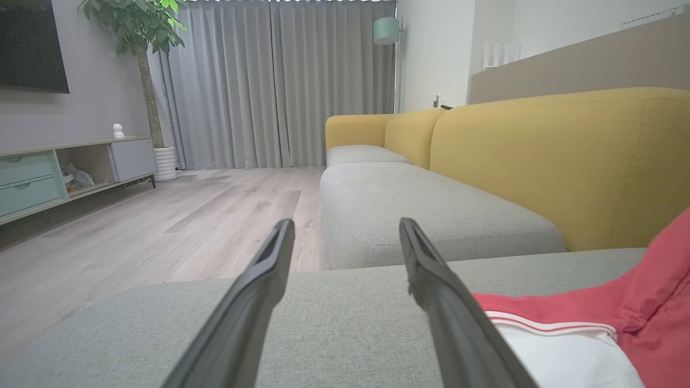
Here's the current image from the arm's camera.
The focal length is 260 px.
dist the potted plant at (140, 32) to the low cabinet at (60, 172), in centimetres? Roughly 167.9 centimetres.
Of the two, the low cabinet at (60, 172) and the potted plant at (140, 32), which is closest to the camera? The low cabinet is in front.
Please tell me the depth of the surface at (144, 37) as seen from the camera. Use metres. 2.441 metres, roughly.
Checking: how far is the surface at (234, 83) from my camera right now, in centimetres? 320.3 centimetres or so.
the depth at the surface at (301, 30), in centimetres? It's 310.6 centimetres away.
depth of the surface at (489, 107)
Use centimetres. About 107.5 centimetres.
